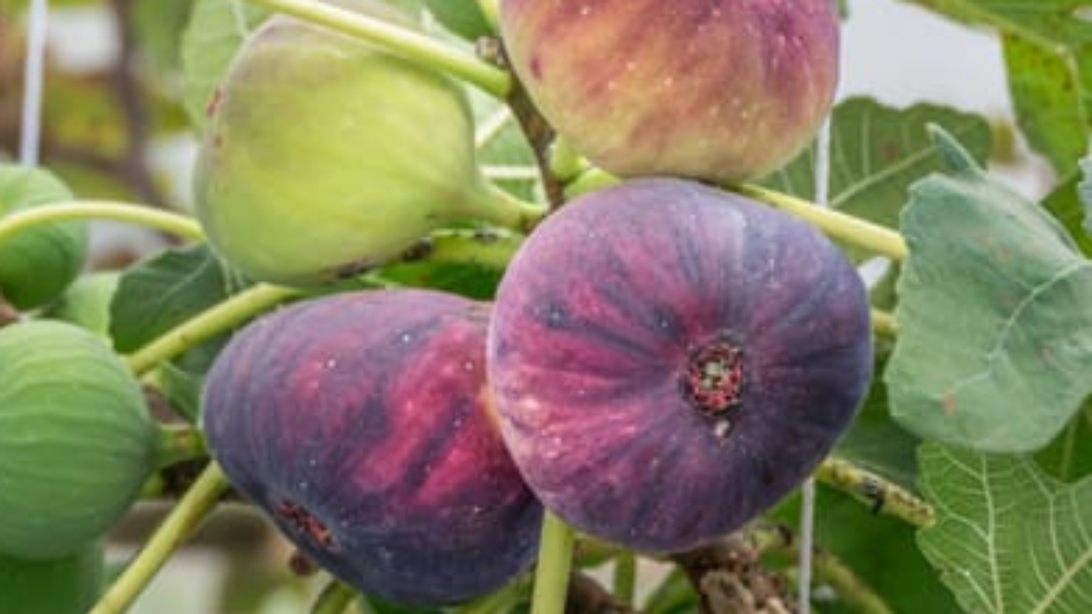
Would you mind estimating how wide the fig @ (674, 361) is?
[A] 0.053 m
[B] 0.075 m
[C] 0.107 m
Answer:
A
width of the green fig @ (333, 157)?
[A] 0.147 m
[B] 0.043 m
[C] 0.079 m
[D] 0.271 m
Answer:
B
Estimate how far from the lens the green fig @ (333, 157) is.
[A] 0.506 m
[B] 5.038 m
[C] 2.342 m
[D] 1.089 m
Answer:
A
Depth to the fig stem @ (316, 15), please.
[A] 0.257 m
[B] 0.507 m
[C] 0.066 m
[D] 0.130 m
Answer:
B
